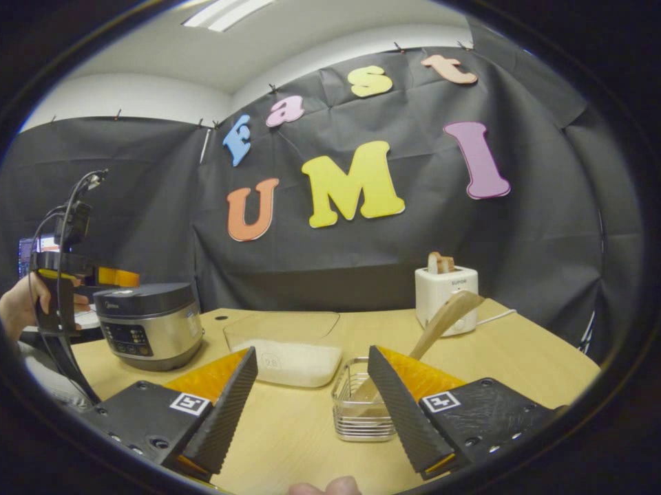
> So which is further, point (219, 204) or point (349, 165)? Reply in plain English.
The more distant is point (219, 204).
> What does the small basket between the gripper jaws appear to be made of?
The basket appears to be made of metal wire.
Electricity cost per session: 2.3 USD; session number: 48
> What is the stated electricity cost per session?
The stated electricity cost per session is 2.3 USD.
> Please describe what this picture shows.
The picture shows a fisheye view of a light wooden table holding a rice cooker, a clear container, a wire basket with a wooden utensil, and a white toaster with bread, with two black and orange gripper jaws in the foreground and colorful letters on a black curtain behind.
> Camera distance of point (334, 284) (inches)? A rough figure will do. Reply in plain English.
About 31 inches from the camera.
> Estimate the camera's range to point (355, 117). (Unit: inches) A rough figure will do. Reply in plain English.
Close to 30 inches.
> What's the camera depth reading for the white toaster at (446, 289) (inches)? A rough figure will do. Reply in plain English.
17 inches or so.
